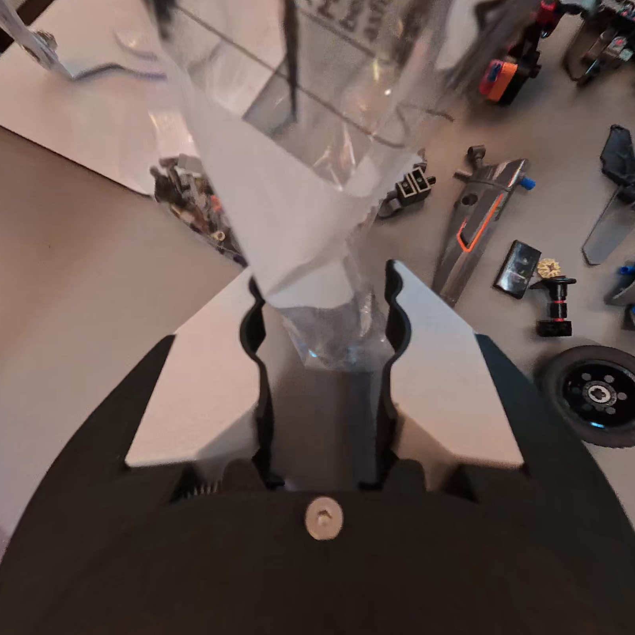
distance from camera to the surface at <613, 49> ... 17.8 cm.
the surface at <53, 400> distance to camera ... 17.2 cm.
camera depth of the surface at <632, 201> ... 17.9 cm.
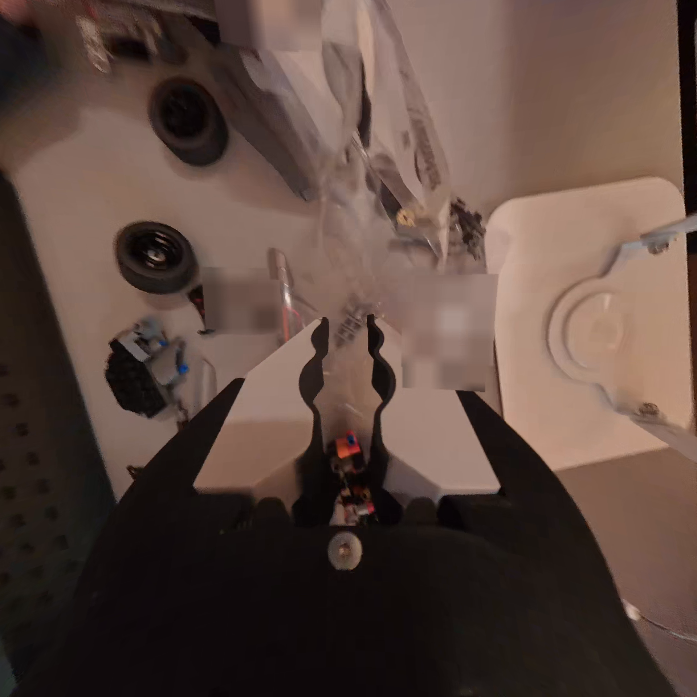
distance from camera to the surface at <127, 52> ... 19.2 cm.
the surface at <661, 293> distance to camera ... 24.3 cm.
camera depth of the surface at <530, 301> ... 23.7 cm.
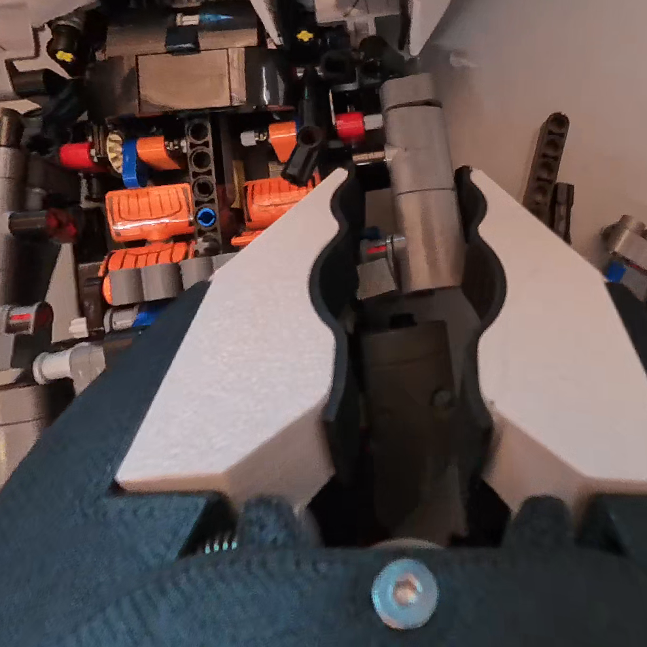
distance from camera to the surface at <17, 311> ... 14.2 cm.
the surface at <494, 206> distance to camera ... 10.6 cm.
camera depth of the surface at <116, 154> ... 14.9 cm.
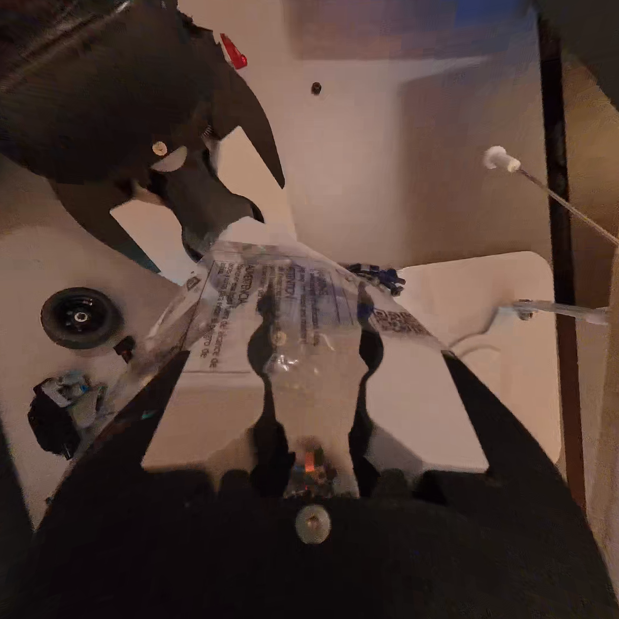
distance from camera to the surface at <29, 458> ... 25.7 cm.
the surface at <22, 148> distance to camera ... 8.4 cm.
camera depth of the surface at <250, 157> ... 16.2 cm.
